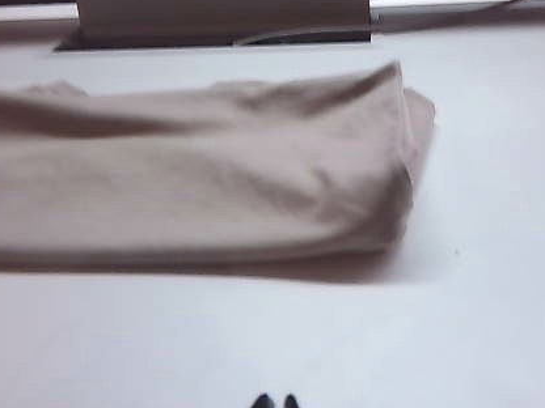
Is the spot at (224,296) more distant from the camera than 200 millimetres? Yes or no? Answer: yes
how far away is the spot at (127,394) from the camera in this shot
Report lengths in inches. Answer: 11.3 inches
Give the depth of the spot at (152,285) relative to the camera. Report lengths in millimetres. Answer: 349 millimetres
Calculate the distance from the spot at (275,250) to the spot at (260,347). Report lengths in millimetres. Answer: 65 millimetres
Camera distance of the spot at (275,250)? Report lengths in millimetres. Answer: 347 millimetres
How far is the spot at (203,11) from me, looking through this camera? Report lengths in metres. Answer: 0.743 metres
